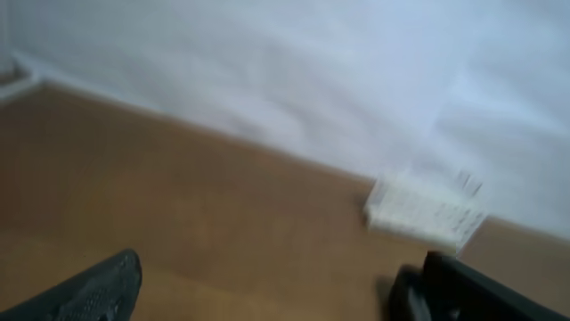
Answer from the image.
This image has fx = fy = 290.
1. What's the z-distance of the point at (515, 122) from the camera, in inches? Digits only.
22.9
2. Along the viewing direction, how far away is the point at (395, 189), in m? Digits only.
0.460
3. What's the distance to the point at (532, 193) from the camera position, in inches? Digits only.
25.6
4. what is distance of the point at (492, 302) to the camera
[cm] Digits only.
6.5
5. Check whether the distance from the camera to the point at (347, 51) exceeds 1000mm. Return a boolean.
False
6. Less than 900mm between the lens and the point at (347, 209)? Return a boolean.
True
